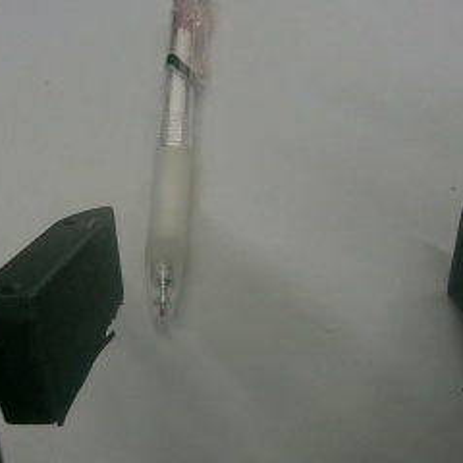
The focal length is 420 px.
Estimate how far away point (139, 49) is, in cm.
17.0
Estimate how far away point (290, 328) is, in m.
0.105
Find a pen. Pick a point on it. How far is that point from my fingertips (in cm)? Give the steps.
Where the fingertips would meet: at (289, 255), depth ~ 11.2 cm
Pen: at (186, 60), depth ~ 14.8 cm
Forward = object depth - fingertip depth = 14.8 - 11.2 = 3.6 cm
Right of the fingertips ~ -3.3 cm
Down from the fingertips ~ -6.7 cm
Straight-line distance = sqrt(forward**2 + right**2 + down**2) = sqrt(3.6**2 + (-3.3)**2 + (-6.7)**2) = 8.3 cm
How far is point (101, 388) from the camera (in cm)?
10.7
